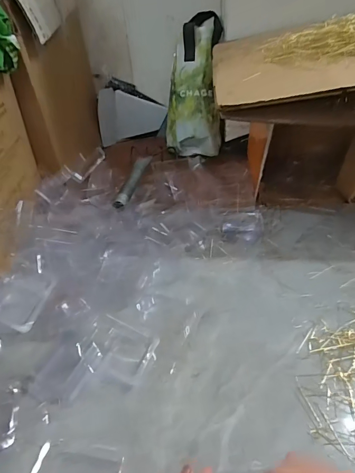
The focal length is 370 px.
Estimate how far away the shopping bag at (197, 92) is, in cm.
86.8
